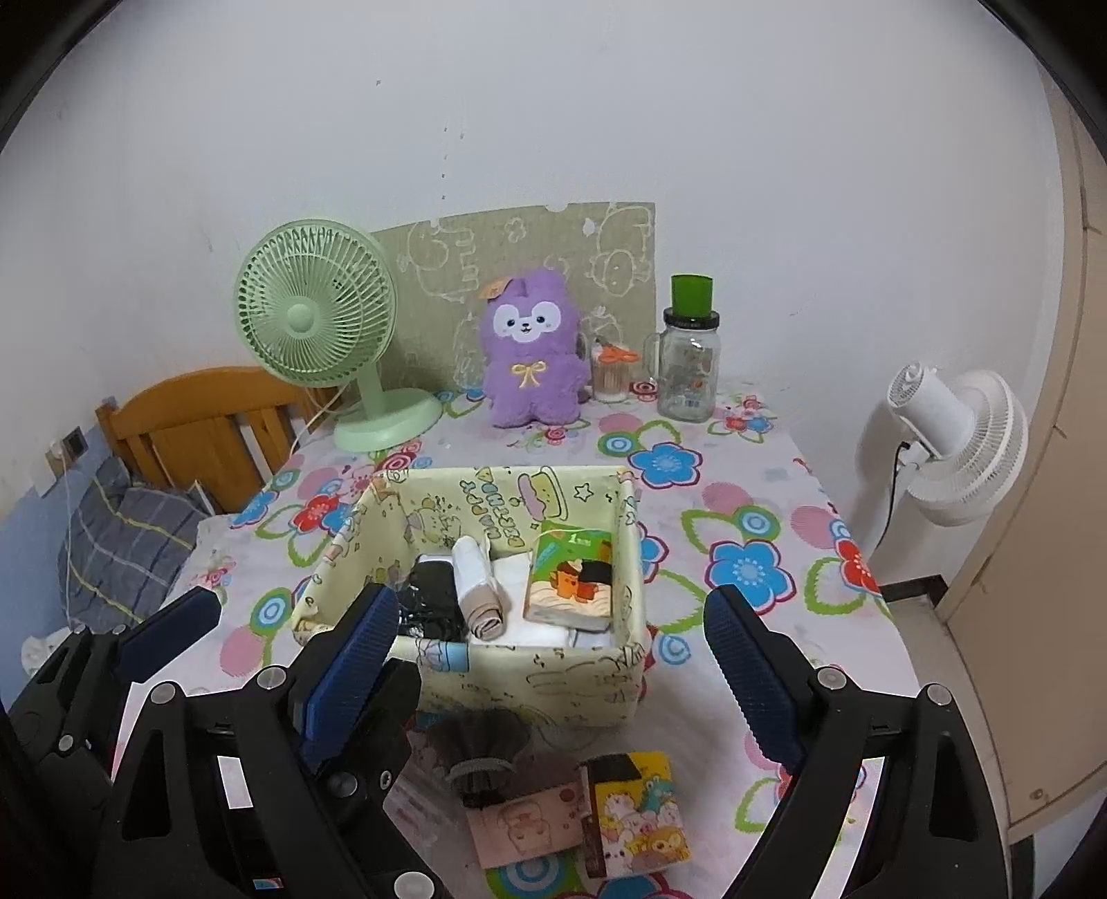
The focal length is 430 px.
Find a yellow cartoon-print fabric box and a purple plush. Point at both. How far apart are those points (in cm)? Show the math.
Yellow cartoon-print fabric box: pixel (409, 513), depth ≈ 33.3 cm
Purple plush: pixel (536, 373), depth ≈ 52.8 cm
Difference across the image ≈ 18.7 cm
Depth difference = 52.8 − 33.3 = 19.5 cm
Distance = √(difference across the image² + depth difference²) = √(18.7² + 19.5²) = 27.0 cm
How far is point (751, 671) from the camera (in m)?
0.081
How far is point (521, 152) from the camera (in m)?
0.471
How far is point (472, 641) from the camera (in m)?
0.267
